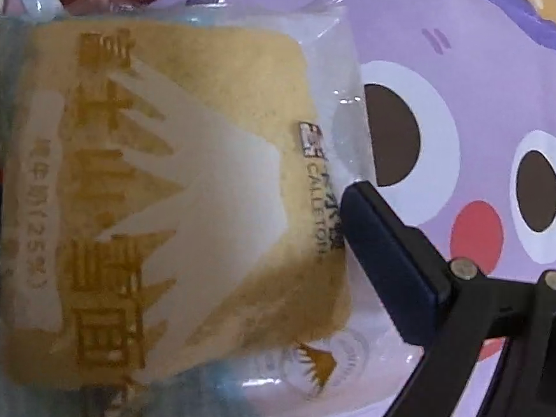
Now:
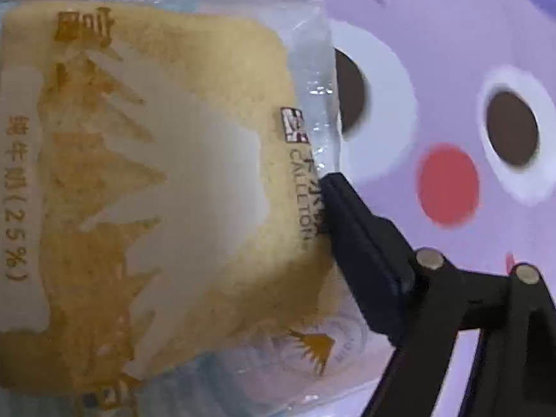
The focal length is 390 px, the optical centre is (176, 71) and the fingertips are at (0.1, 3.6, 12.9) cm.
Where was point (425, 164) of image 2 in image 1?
[459, 215]
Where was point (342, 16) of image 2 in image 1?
[401, 59]
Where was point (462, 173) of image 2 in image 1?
[490, 227]
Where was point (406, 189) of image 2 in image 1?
[439, 236]
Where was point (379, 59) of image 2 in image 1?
[432, 108]
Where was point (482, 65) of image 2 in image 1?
[520, 127]
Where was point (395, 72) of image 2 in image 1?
[445, 123]
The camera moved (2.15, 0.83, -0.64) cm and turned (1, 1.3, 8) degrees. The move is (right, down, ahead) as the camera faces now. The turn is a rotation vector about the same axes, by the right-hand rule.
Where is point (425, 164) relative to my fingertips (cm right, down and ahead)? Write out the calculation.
Same point in image 1: (459, 215)
Lens distortion: too large to triangulate
Depth: about 12.5 cm
Right of the camera: about 9.6 cm
Down from the camera: about 3.6 cm
From the fingertips = (right, down, depth) - fingertips = (9.6, 3.6, 12.5) - (0.1, 3.6, 12.9) = (9.5, 0.0, -0.4) cm
Between the fingers? no
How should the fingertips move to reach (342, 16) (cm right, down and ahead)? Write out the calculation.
Same point in image 1: (401, 59)
Lens distortion: too large to triangulate
Depth: about 15.7 cm
Right of the camera: about 7.2 cm
Down from the camera: about -2.4 cm
From the fingertips = (right, down, depth) - fingertips = (7.2, -2.4, 15.7) - (0.1, 3.6, 12.9) = (7.1, -6.0, 2.8) cm
Between the fingers? no
